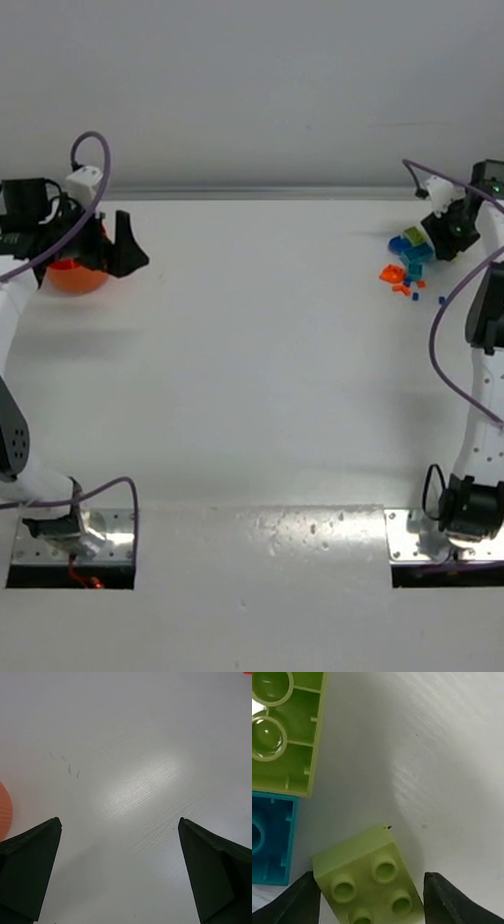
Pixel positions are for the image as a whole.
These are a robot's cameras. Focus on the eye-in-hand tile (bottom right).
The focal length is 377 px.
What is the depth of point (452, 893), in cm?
11.8
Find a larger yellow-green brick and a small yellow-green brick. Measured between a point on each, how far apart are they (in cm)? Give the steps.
Larger yellow-green brick: at (266, 712), depth ≈ 10.6 cm
Small yellow-green brick: at (368, 893), depth ≈ 13.6 cm
Gap across the image ≈ 6.3 cm
Depth gap = 13.6 - 10.6 = 3.0 cm
Straight-line distance = √(gap across the image² + depth gap²) = √(6.3² + 3.0²) = 7.0 cm
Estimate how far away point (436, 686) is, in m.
0.13
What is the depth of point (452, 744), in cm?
14.2
